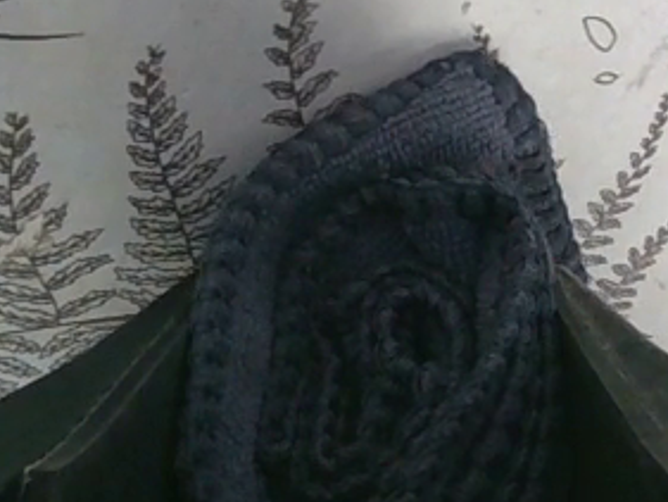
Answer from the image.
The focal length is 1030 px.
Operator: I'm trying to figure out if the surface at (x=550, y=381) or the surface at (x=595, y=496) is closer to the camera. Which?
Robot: the surface at (x=595, y=496)
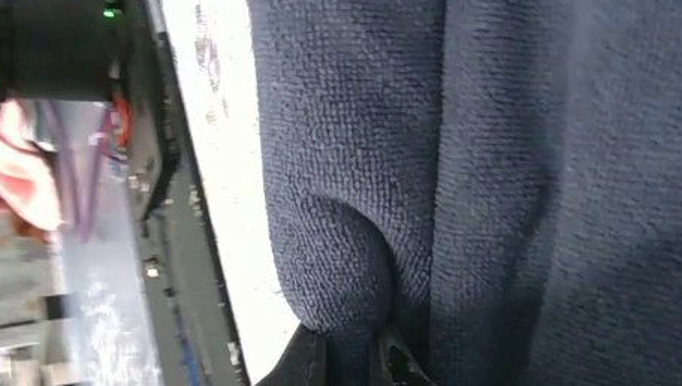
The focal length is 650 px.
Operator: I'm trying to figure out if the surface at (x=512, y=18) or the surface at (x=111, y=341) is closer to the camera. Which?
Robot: the surface at (x=512, y=18)
